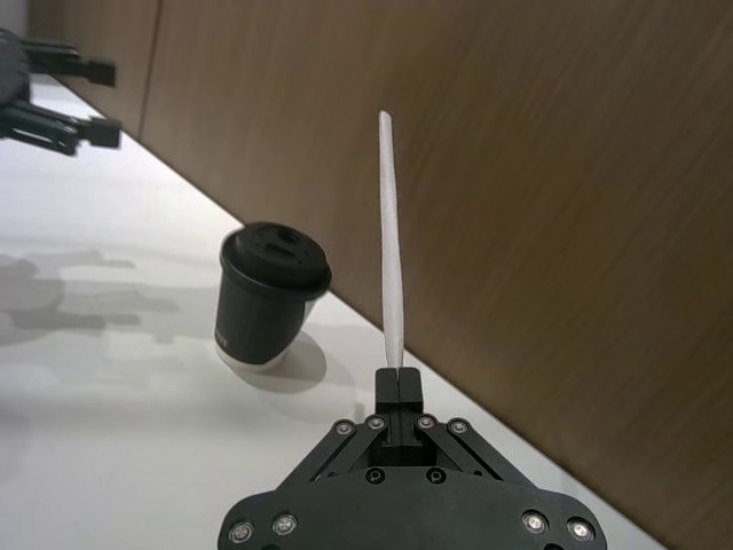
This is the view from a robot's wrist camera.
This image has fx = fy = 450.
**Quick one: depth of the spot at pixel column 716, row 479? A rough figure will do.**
It's 35 centimetres away.

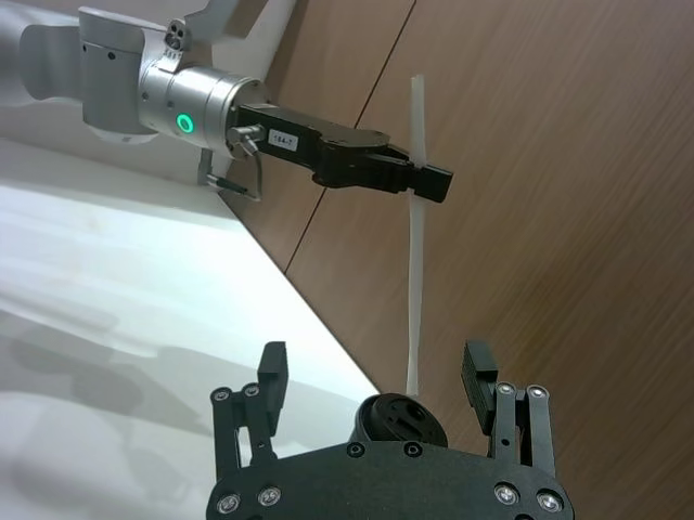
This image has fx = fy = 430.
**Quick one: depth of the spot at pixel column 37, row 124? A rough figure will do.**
It's 77 centimetres away.

